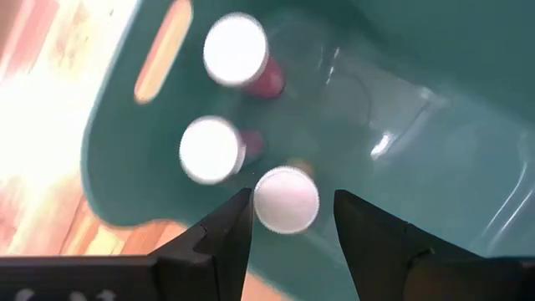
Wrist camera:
- Suppose the robot wants the smooth teal bin located at (402, 111) dead centre in its view. Should it rotate the camera left or right?
- right
- For the quickest grab of the smooth teal bin located at (402, 111), should the gripper parked at the right or left edge of the picture be used?
- right
